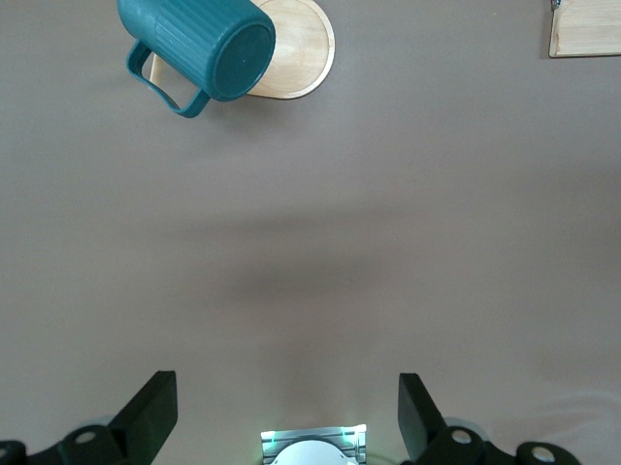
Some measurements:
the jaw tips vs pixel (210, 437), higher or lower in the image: higher
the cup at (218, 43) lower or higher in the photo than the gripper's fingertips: higher
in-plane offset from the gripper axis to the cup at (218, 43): 5.6 centimeters left, 18.9 centimeters up
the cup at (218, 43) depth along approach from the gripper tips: 11.6 centimeters
